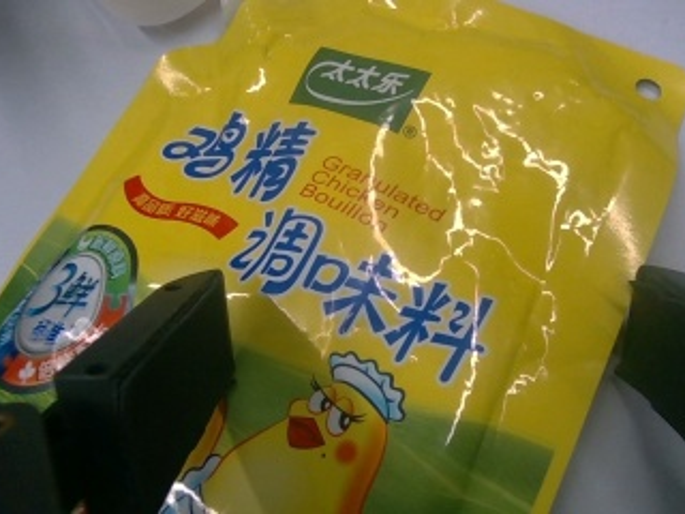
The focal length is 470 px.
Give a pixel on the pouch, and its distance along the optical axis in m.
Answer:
(382, 215), 0.105 m

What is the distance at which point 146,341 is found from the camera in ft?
0.218

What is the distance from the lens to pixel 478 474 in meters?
0.084

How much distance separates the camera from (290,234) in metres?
0.106

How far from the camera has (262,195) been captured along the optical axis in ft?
0.373

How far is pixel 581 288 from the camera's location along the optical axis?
0.093 metres

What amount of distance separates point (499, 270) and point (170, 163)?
0.092 meters

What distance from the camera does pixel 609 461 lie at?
87 millimetres

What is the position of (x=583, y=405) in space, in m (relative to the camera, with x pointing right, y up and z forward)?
(0.047, -0.029, 0.086)

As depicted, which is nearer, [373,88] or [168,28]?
[373,88]

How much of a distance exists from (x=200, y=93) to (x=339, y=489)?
114 millimetres

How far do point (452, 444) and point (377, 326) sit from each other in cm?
2.7

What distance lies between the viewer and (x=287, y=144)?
0.117 meters

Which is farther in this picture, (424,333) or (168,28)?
(168,28)

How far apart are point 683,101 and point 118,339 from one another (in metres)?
0.133

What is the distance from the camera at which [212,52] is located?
0.145 meters

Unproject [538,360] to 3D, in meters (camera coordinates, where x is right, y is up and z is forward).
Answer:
(0.039, -0.021, 0.089)

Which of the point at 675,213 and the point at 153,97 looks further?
the point at 153,97
